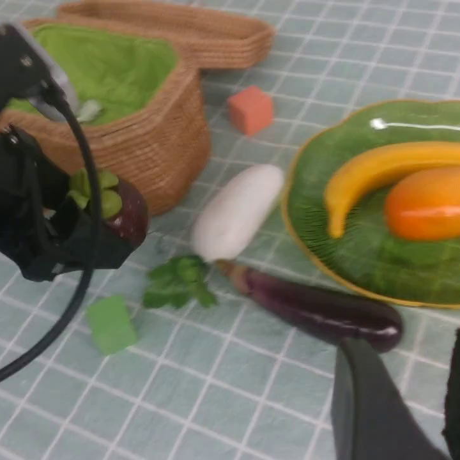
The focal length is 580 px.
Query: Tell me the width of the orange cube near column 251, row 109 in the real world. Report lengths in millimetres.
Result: 52 millimetres
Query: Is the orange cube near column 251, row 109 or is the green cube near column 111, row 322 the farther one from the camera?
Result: the orange cube
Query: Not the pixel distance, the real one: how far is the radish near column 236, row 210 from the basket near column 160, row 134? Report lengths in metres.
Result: 0.101 metres
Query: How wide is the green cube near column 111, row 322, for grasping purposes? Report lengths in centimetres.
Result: 3.6 centimetres
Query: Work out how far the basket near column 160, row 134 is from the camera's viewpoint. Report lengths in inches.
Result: 21.5 inches
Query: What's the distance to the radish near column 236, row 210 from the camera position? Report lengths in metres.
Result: 0.539 metres
